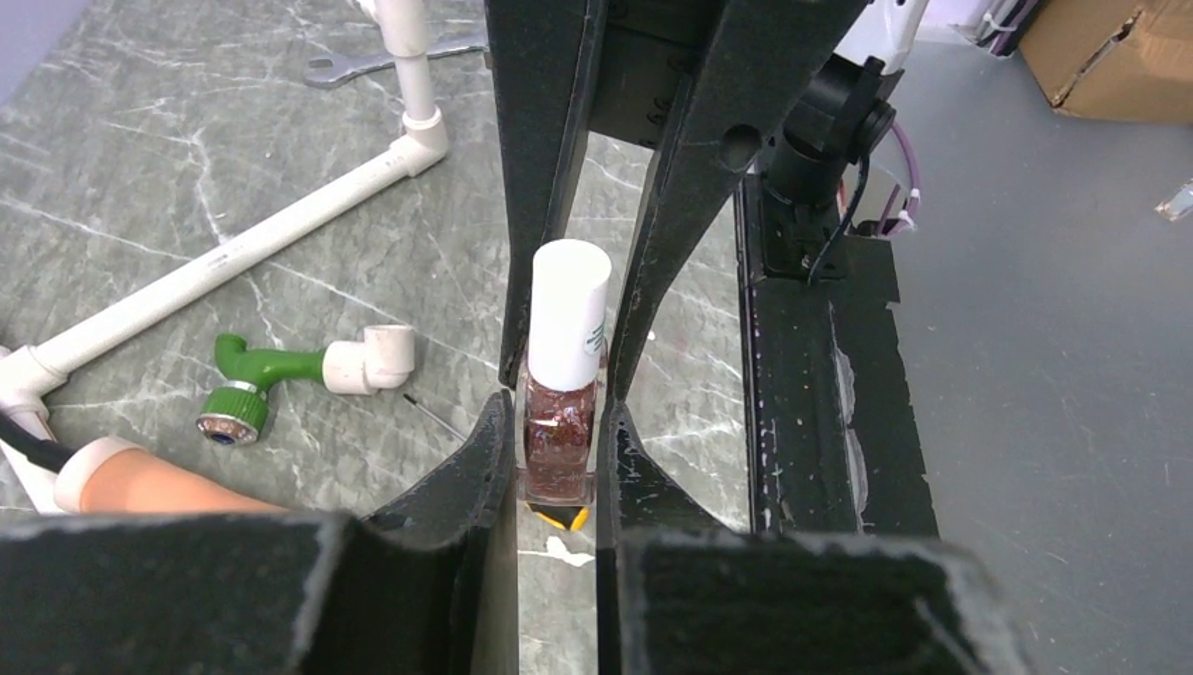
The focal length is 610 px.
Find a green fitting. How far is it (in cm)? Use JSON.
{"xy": [234, 415], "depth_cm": 39.6}
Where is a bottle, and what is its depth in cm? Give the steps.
Location: (560, 378)
Edge pixels: (552, 505), (572, 239)
Size in the image = sqrt((572 - 552)^2 + (505 - 239)^2) = 267 px
Real size ≈ 5.6 cm
Distance = focal length * real size / size in the image = 610 * 5.6 / 267 = 12.8 cm
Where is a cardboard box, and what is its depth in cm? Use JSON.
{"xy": [1107, 48], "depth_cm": 56.7}
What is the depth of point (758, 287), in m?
0.501
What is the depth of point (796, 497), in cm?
41.7
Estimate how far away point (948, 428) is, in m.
0.445
